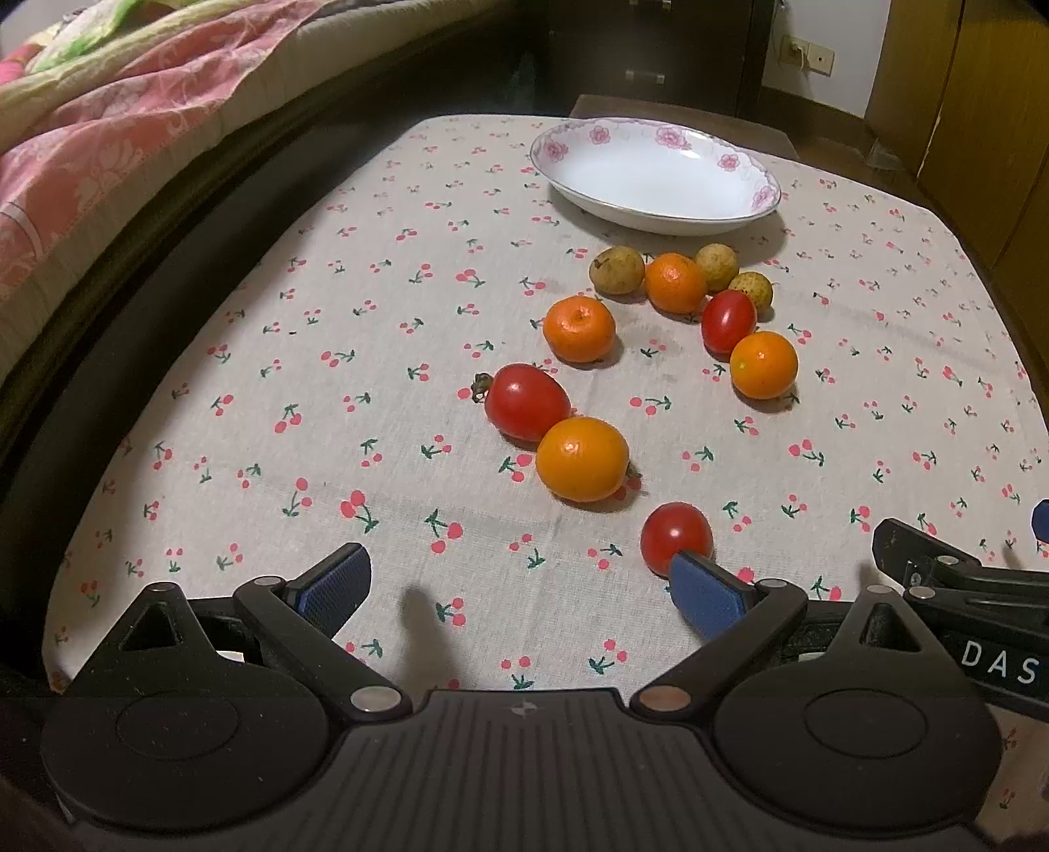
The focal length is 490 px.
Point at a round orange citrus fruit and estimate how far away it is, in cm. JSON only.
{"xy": [584, 457], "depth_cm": 17.8}
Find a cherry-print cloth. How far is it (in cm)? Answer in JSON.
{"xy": [318, 418], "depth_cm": 22.2}
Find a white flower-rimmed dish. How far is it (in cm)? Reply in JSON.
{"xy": [635, 173], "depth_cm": 34.3}
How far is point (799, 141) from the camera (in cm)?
106.8
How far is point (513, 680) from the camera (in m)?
0.159
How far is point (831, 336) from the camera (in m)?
0.248
